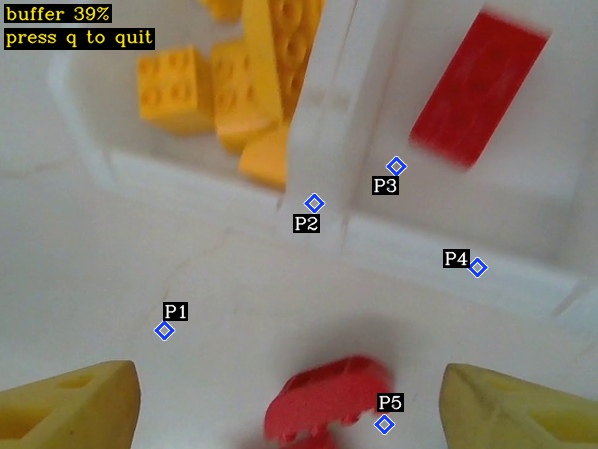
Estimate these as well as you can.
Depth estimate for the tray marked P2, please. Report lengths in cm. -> about 17.2 centimeters
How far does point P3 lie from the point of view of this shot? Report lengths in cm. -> about 21.8 centimeters
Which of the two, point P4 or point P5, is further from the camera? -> point P5
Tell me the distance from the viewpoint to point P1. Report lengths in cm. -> about 24.3 centimeters
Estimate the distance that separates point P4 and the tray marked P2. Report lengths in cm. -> about 6.9 centimeters
